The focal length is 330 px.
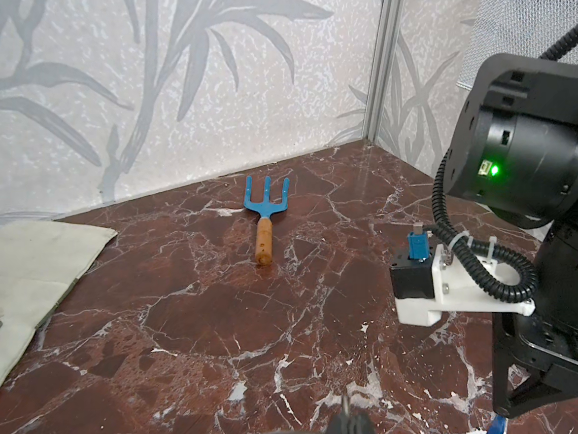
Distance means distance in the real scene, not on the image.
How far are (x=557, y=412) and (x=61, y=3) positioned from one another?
2.431 ft

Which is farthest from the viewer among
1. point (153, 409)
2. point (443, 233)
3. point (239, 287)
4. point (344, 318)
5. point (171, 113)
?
point (171, 113)

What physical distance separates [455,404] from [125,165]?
585 millimetres

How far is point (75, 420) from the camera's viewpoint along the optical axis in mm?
321

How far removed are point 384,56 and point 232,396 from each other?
0.751 meters

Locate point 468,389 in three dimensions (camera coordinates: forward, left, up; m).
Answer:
(0.326, -0.200, -0.180)

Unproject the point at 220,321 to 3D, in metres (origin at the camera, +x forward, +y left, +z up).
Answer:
(0.402, 0.076, -0.116)

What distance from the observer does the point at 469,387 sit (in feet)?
1.080

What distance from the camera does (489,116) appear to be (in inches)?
5.76

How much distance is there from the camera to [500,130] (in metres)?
0.144

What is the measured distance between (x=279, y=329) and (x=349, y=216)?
0.833ft

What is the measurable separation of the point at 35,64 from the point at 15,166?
131 millimetres

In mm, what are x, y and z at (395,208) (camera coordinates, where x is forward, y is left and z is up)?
(606, -206, 15)

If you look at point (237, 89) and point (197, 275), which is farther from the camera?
point (237, 89)

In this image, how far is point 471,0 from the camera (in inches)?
24.20

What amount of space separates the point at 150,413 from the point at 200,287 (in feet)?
0.493

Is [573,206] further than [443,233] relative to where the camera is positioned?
No

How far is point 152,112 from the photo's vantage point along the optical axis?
1.961ft

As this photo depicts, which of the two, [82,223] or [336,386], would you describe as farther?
[82,223]

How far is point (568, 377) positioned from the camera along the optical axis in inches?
5.93

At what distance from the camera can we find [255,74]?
2.192ft

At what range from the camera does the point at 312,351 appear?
0.368 m

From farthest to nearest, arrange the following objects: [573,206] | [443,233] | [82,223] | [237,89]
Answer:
[237,89] > [82,223] > [443,233] > [573,206]
